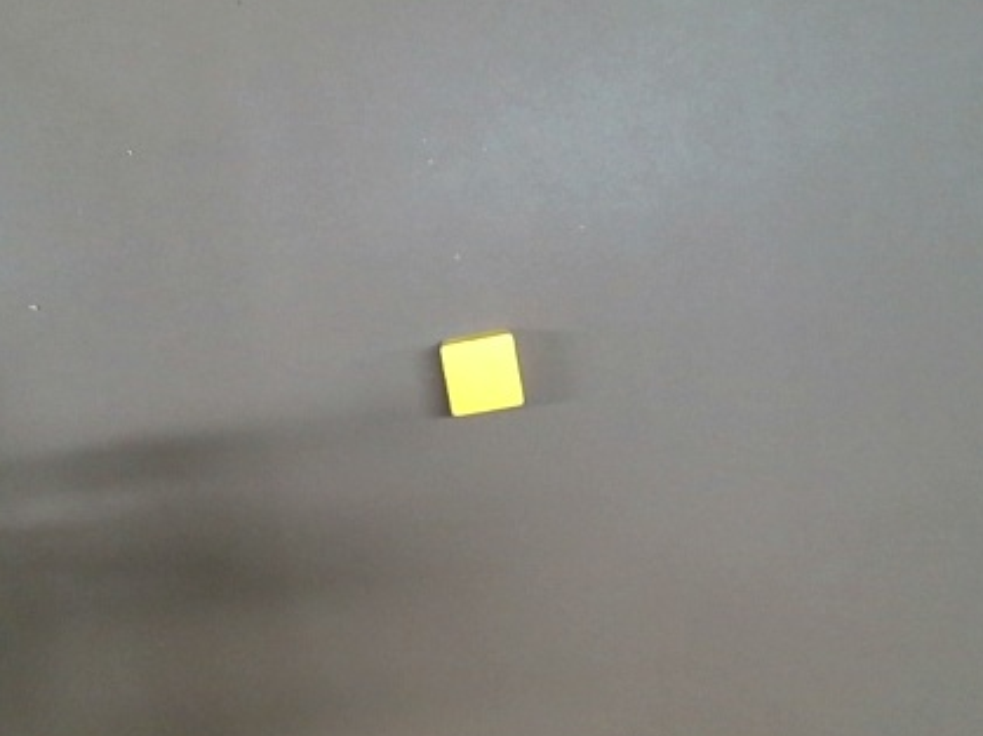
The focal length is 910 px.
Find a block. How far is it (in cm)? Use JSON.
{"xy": [483, 372], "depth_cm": 62.7}
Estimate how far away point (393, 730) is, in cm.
71.8
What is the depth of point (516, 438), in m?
0.670
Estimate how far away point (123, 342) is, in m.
0.673
